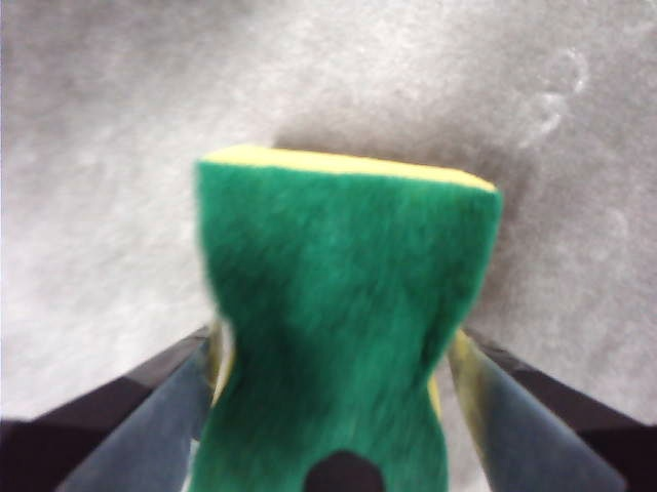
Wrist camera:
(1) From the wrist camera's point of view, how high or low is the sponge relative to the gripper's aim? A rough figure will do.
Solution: 3 centimeters up
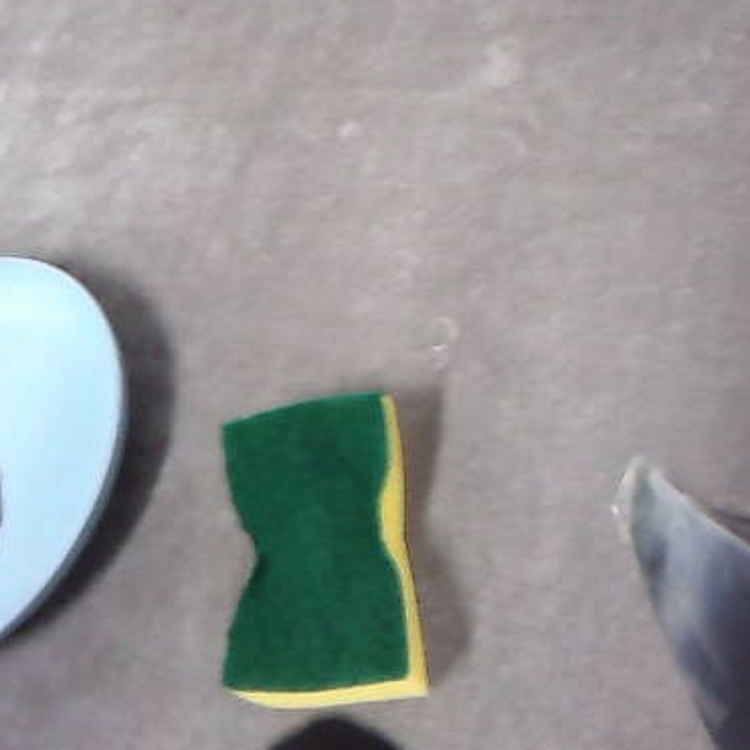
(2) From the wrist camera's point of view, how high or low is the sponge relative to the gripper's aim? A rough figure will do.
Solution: 13 centimeters down
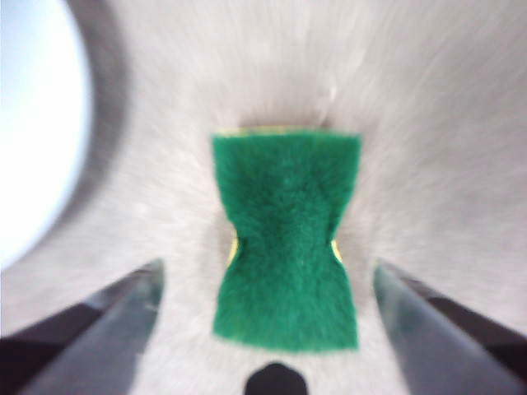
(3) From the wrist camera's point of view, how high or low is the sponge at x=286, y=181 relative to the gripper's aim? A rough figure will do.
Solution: 2 centimeters up
